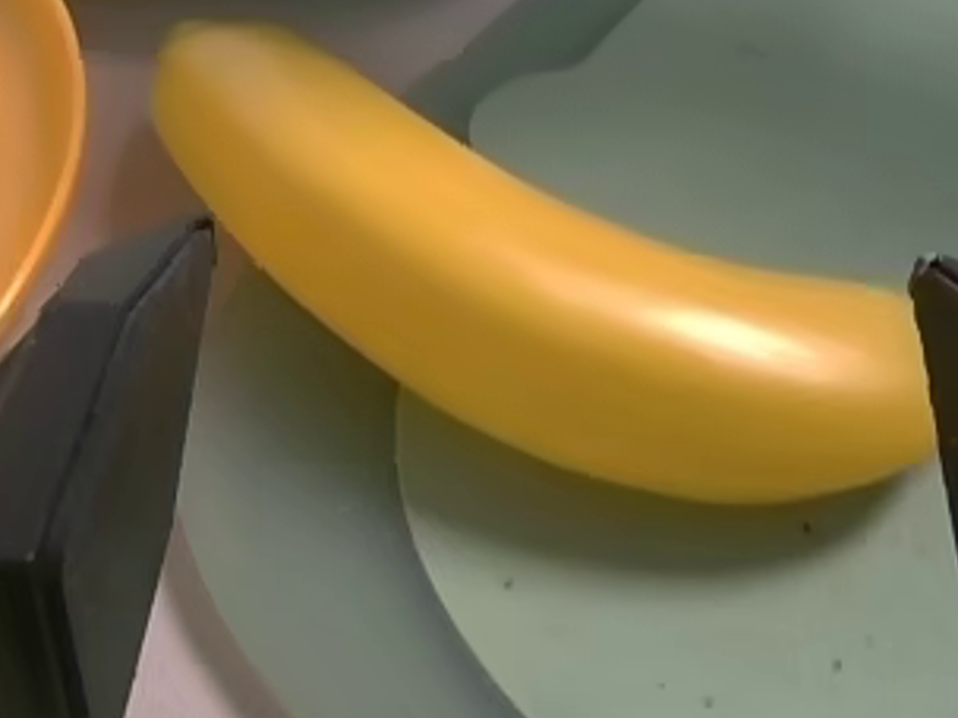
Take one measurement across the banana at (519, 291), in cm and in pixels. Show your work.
Real size ~ 12.9 cm
Edges: (162, 138), (918, 462)
Size in pixels = sqrt((918 - 162)**2 + (462 - 138)**2) = 823 px
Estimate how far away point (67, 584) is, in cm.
7.6
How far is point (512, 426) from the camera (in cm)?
17.4
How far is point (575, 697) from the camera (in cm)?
16.1
